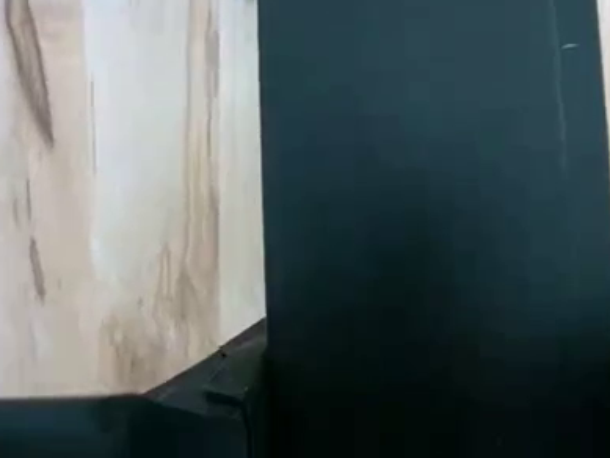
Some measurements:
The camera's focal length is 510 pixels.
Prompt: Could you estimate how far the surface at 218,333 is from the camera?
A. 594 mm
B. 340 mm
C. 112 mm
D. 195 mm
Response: D

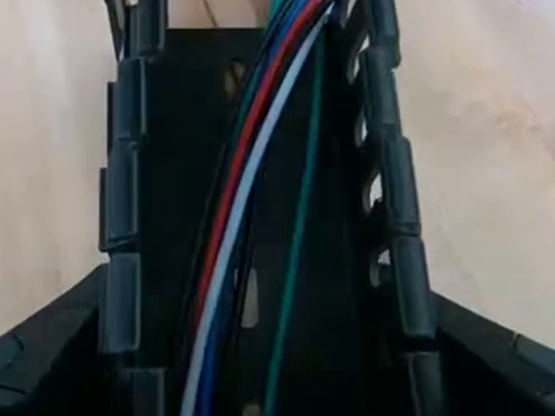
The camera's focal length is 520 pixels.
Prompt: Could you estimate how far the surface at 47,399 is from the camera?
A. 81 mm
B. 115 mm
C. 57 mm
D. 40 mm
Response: C

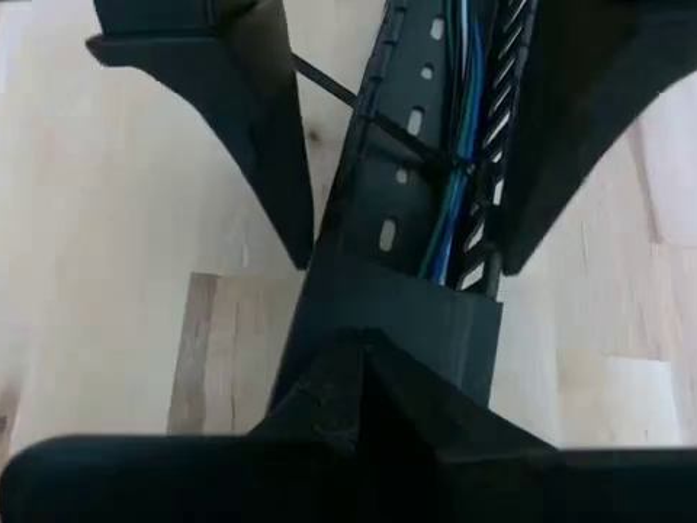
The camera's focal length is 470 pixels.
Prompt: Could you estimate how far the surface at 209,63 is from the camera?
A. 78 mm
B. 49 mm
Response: A

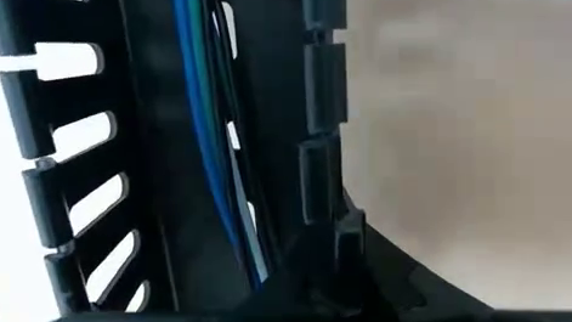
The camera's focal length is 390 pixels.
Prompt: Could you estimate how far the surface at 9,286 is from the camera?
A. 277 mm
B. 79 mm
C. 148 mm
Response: A

